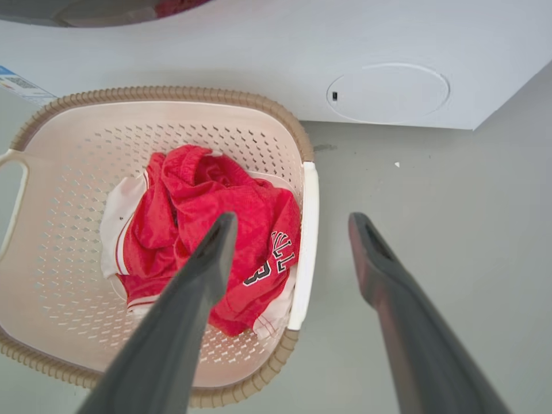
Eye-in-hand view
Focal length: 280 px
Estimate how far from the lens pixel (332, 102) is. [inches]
approx. 13.0 inches
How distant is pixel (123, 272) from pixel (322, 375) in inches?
approx. 10.8 inches
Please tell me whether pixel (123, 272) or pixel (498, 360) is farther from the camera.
pixel (123, 272)
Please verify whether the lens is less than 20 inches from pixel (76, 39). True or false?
true
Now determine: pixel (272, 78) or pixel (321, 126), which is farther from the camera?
pixel (321, 126)
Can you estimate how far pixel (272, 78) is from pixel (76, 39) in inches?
approx. 7.7 inches
